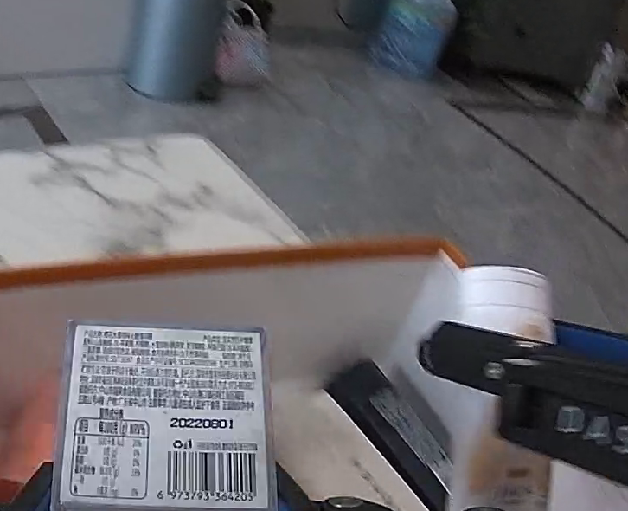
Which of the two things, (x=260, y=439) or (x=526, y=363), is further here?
(x=526, y=363)

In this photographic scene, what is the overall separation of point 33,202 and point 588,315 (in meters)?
1.36

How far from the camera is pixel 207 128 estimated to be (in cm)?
164.0

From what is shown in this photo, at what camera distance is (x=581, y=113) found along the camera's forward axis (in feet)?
10.71

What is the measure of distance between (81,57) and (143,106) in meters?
0.26

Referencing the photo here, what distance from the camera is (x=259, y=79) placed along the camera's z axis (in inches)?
76.25

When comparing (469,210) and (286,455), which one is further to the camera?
(469,210)

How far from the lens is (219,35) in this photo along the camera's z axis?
1.70 meters

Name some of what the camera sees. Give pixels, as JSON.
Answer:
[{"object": "clear box", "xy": [168, 430]}]

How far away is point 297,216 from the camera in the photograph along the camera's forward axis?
1404 mm

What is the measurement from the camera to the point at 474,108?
2520 millimetres

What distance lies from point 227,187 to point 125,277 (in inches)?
12.69

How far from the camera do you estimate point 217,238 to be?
526 mm

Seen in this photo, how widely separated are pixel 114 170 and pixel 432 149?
5.101 ft

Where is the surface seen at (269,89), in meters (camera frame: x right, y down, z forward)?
(-0.125, -0.518, 1.983)

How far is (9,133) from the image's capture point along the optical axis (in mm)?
1355

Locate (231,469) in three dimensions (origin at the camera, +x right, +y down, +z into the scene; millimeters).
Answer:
(-15, 41, 118)

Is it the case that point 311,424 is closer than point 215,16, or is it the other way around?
point 311,424
